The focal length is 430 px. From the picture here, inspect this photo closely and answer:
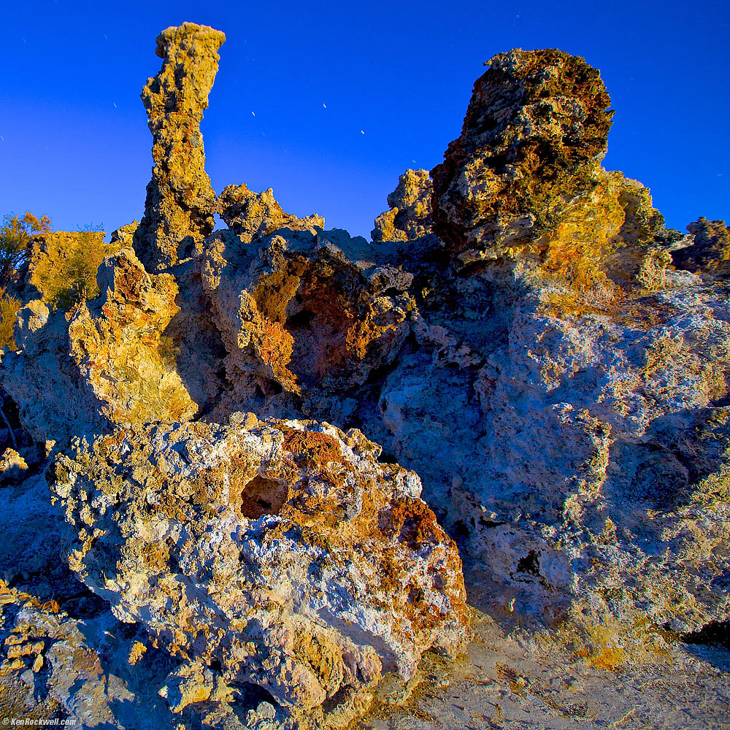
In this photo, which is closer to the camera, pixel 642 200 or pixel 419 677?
pixel 419 677

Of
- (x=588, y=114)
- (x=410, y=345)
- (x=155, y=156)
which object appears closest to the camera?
(x=588, y=114)

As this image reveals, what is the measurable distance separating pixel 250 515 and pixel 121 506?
109 centimetres

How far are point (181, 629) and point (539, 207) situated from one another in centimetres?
531

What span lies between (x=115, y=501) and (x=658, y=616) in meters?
5.01

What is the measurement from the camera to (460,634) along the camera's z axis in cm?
378

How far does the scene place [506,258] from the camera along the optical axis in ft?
16.6

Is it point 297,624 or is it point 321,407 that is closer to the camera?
point 297,624

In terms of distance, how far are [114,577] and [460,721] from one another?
2949 mm

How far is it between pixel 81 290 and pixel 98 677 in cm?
1246

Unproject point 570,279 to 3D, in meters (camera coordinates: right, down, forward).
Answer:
(2.38, -0.99, 4.94)

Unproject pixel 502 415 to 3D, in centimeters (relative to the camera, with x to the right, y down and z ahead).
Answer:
(150, 55, 465)

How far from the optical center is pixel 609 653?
380 cm

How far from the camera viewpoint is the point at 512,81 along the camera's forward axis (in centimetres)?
476

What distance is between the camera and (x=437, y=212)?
5.28 m

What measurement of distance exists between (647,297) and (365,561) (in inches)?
162

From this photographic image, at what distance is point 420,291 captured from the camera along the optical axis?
19.1 feet

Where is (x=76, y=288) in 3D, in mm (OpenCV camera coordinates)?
(-9220, -2436, 13617)

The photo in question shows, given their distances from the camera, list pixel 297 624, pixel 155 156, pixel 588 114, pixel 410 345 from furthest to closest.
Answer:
1. pixel 155 156
2. pixel 410 345
3. pixel 588 114
4. pixel 297 624

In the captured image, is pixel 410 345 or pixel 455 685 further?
pixel 410 345

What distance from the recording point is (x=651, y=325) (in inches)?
171

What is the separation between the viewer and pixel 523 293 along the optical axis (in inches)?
195

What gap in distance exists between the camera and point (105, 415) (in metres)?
6.28
